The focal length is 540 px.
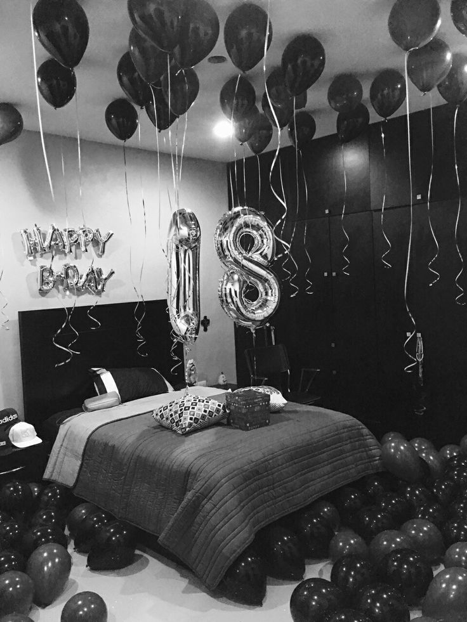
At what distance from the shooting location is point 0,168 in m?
3.87

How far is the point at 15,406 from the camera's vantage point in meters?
3.98

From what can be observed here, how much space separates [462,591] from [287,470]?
988 mm

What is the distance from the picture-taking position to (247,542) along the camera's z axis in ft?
7.93

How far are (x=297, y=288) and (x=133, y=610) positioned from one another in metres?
3.19

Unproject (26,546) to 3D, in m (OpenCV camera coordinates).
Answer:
(-1.00, 1.14, 2.61)

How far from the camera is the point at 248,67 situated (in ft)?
8.34

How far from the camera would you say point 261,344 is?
5207mm

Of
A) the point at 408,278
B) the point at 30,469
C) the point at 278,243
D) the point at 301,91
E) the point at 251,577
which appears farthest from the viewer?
the point at 278,243

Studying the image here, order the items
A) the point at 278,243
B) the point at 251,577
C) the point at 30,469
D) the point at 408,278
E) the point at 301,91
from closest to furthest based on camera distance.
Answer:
the point at 251,577 → the point at 301,91 → the point at 30,469 → the point at 408,278 → the point at 278,243

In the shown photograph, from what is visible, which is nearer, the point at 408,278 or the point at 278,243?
the point at 408,278

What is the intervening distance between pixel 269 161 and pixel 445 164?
1726 mm

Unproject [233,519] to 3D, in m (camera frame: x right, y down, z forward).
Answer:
(0.00, 0.95, 2.47)

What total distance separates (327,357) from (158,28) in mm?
3351

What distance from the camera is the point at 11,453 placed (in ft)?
11.1

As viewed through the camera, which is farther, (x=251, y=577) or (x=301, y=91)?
(x=301, y=91)

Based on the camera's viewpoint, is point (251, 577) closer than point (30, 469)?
Yes

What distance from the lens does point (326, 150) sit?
477 centimetres

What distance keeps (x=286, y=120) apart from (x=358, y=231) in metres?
1.44

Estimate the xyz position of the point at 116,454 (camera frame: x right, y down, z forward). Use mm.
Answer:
(-665, 818, 3068)

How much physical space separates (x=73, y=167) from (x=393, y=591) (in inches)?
144

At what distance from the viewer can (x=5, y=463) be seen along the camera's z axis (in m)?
3.38

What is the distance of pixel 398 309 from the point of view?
435 centimetres
